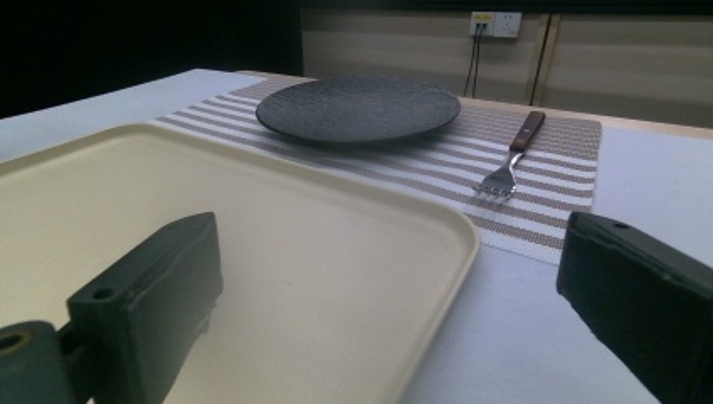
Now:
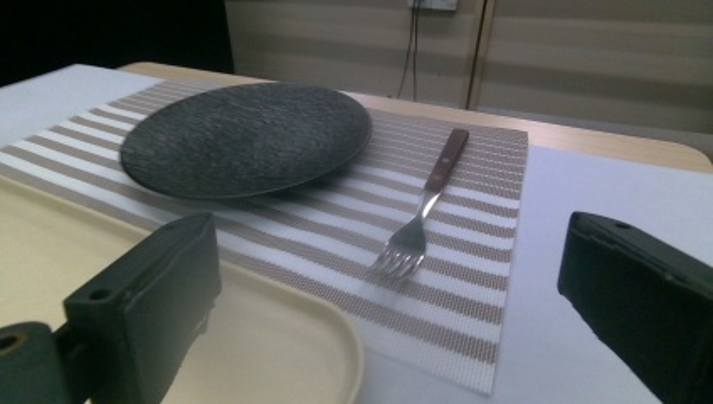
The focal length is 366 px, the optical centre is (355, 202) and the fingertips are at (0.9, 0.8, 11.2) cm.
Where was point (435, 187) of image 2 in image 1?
[519, 148]
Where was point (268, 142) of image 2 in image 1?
[367, 115]
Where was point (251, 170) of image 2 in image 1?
[359, 132]
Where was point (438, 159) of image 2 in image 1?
[518, 131]
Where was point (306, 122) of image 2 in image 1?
[399, 103]
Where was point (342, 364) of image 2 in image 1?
[459, 246]
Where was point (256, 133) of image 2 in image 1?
[357, 110]
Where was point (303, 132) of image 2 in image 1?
[397, 110]
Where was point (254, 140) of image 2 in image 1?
[356, 114]
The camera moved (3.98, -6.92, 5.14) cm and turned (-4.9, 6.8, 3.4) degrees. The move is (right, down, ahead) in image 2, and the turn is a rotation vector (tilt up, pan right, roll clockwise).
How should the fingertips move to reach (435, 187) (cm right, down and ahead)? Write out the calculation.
Same point in image 1: (519, 148)
Lens distortion: small
Without the rotation = (519, 148) rotated by (4.9, -6.8, -3.4) degrees = (467, 110)
Parallax in y = 110 - 187 = -77 px
Pixels from centre = 110 - 202 = -92 px
Depth = (focal length · move down - pixels from centre · move ahead) / parallax = (366 · (-6.92) - (-92) · 5.14) / (-77) = (-2532.72 - (-472.88)) / (-77) = -2059.84 / (-77) = 26.8 cm
Right of the camera = (x - centre x) · depth / focal length = (435 - 355) · 26.8 / 366 = 5.9 cm
Down from the camera = (y - centre y) · depth / focal length = (187 - 202) · 26.8 / 366 = -1.1 cm
Offset = (right, down, depth) - fingertips = (5.9, -1.1, 26.8) - (0.9, 0.8, 11.2) = (5.0, -1.9, 15.6) cm
Would closing now pinch that exact spot? no
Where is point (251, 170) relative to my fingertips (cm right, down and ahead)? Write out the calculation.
Same point in image 1: (359, 132)
Lens distortion: small
Without the rotation = (359, 132) rotated by (4.9, -6.8, -3.4) degrees = (310, 100)
Parallax in y = 100 - 170 = -70 px
Pixels from centre = 100 - 202 = -102 px
Depth = (focal length · move down - pixels from centre · move ahead) / parallax = (366 · (-6.92) - (-102) · 5.14) / (-70) = (-2532.72 - (-524.28)) / (-70) = -2008.44 / (-70) = 28.7 cm
Right of the camera = (x - centre x) · depth / focal length = (251 - 355) · 28.7 / 366 = -8.2 cm
Down from the camera = (y - centre y) · depth / focal length = (170 - 202) · 28.7 / 366 = -2.5 cm
Offset = (right, down, depth) - fingertips = (-8.2, -2.5, 28.7) - (0.9, 0.8, 11.2) = (-9.1, -3.3, 17.5) cm
Would closing now pinch that exact spot? no
